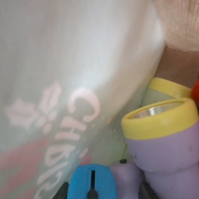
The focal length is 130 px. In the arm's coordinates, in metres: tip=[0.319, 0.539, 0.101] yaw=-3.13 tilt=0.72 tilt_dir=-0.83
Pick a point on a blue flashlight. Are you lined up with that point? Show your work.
Blue flashlight: at (90, 190)
Spot straight below the gripper: (105, 189)
Error right in the image: about 0.000 m
Error up in the image: about 0.007 m
Image right, in the arm's axes = (cos(yaw), sin(yaw)) = (cos(-3.13), sin(-3.13)) = (-1.000, -0.012)
Image up, in the arm's axes = (-sin(yaw), cos(yaw)) = (0.012, -1.000)
Move = error right * image right + error up * image up = 0.000 * (-1.000, -0.012) + 0.007 * (0.012, -1.000) = (0.000, -0.007) m
Target = tip + move = (0.319, 0.539) + (0.000, -0.007) = (0.319, 0.532) m
Distance to move = sqrt(0.000^2 + (-0.007)^2) = 0.007 m
Lined up (within 0.02 m)? 0.007 < 0.02, so yes
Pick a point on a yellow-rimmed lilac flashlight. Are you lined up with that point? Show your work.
Yellow-rimmed lilac flashlight: at (167, 147)
Spot straight below the gripper: (105, 189)
Error right in the image: about 0.041 m
Error up in the image: about 0.033 m
Image right, in the arm's axes = (cos(yaw), sin(yaw)) = (cos(-3.13), sin(-3.13)) = (-1.000, -0.012)
Image up, in the arm's axes = (-sin(yaw), cos(yaw)) = (0.012, -1.000)
Move = error right * image right + error up * image up = 0.041 * (-1.000, -0.012) + 0.033 * (0.012, -1.000) = (-0.041, -0.033) m
Target = tip + move = (0.319, 0.539) + (-0.041, -0.033) = (0.278, 0.506) m
Distance to move = sqrt((-0.041)^2 + (-0.033)^2) = 0.053 m
Lined up (within 0.02 m)? 0.053 >= 0.02, so no
